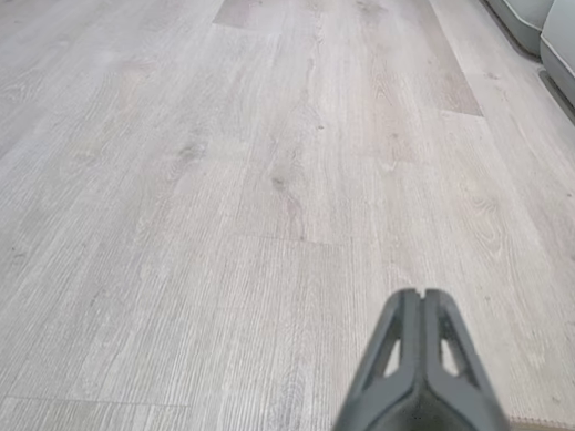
How far off is the surface at x=304, y=178 from whoever took this picture in cm?
~100.3 cm

what is distance of the surface at x=325, y=164 to the camera
Measure in cm.
~104.8 cm

Range to the surface at x=81, y=315 in cm?
~72.2 cm

By what amount is the surface at x=100, y=60 deeper than the surface at x=486, y=239 in cm?
~40.5 cm

